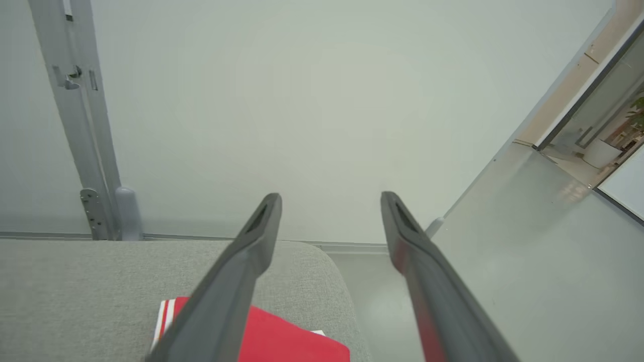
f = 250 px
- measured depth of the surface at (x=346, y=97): 21.8 in.
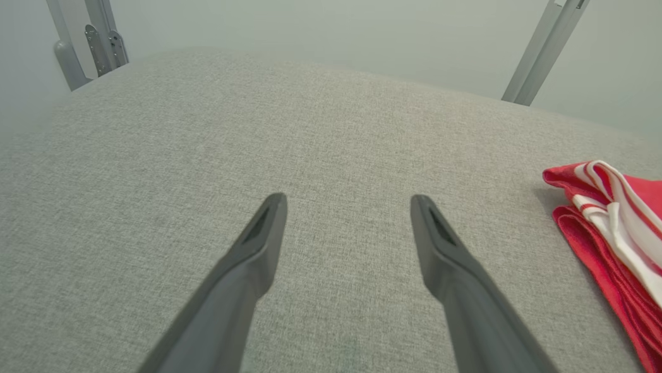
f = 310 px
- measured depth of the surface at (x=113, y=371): 5.4 in.
